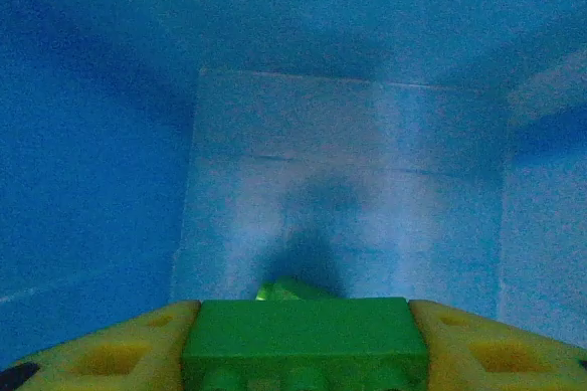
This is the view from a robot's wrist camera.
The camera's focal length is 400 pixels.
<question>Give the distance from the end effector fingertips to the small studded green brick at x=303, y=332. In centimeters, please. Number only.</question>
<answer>1.5</answer>
